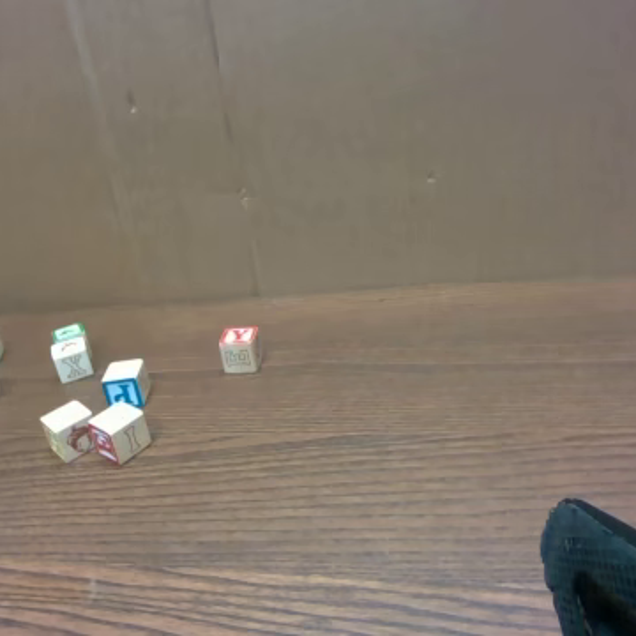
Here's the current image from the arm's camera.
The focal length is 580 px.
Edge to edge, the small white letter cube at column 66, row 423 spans 33 millimeters.
